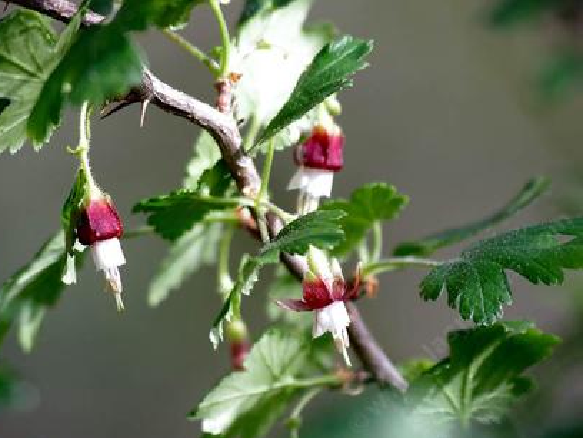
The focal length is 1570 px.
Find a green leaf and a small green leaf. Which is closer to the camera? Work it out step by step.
Green leaf: pixel (477, 225), depth ~ 23.7 cm
Small green leaf: pixel (480, 372), depth ~ 21.0 cm
Depths: 21.0 < 23.7
Closer to the camera: small green leaf
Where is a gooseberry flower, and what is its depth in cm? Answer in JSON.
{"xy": [103, 239], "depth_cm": 18.8}
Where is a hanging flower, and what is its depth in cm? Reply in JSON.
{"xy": [326, 298], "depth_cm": 19.2}
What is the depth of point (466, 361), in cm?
20.7
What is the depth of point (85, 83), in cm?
16.4
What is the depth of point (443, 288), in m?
0.19
